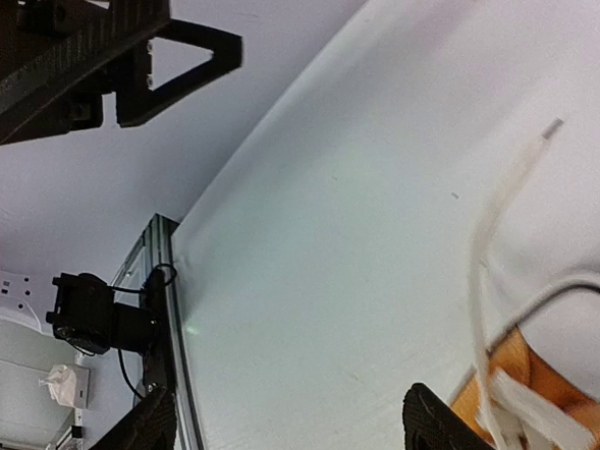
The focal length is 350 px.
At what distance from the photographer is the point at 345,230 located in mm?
291

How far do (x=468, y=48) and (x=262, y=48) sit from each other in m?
0.261

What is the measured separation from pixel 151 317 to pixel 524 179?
1.449ft

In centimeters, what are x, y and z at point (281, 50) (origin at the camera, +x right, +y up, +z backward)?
(-2.3, 22.9, -42.1)

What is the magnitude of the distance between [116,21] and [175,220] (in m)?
0.516

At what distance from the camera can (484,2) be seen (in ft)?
0.838

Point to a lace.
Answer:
(498, 218)

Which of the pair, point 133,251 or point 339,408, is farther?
point 133,251

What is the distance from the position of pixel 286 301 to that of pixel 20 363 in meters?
1.715

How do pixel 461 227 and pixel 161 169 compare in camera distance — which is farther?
pixel 161 169

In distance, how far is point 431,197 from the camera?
242mm

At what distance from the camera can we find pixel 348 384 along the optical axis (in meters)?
0.236

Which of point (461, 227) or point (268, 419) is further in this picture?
point (268, 419)

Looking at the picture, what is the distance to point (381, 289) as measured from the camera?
24.7 centimetres

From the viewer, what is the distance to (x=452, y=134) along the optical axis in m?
0.244

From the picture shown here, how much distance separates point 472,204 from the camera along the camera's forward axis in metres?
0.218

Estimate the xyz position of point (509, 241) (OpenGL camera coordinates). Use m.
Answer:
(0.129, -0.010, -0.190)

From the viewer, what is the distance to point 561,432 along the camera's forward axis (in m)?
0.095
